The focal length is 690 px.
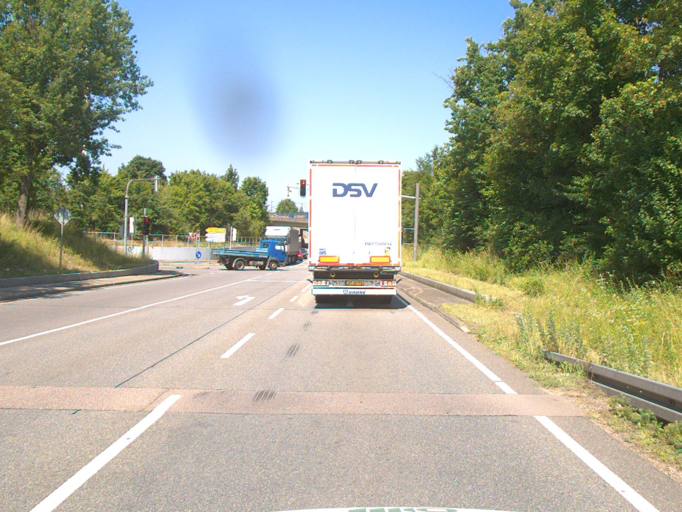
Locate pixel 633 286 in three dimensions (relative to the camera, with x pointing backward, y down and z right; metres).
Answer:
(-17.33, 0.75, 7.47)

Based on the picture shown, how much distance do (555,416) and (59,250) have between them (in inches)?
1308

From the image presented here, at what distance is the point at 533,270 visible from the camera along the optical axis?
23907mm

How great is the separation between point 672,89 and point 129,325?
12402mm

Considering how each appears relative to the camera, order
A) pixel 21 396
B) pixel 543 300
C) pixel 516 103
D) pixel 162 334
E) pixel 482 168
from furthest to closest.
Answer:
pixel 482 168 > pixel 516 103 > pixel 543 300 > pixel 162 334 > pixel 21 396

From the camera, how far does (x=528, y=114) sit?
24.6m

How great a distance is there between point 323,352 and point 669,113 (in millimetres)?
10170

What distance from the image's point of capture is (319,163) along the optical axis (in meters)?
18.8

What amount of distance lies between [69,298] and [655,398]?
19.0 metres

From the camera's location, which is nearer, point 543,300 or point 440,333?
point 440,333

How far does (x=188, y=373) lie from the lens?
28.0 feet

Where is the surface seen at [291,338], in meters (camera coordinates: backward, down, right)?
(-12.28, 1.39, -0.88)

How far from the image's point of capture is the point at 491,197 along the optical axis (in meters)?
35.2

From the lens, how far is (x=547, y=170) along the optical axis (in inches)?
885

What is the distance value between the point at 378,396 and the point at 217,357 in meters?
3.33

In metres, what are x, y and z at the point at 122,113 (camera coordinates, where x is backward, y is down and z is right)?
(-34.66, -6.73, -10.88)

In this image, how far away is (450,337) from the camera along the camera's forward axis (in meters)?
12.5

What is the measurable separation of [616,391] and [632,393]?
1.38 ft

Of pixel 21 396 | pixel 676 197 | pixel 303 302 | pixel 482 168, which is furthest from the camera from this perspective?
pixel 482 168

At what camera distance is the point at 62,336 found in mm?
12237

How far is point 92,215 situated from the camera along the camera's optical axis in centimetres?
7537

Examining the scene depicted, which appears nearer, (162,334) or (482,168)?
(162,334)

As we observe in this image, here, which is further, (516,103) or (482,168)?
(482,168)
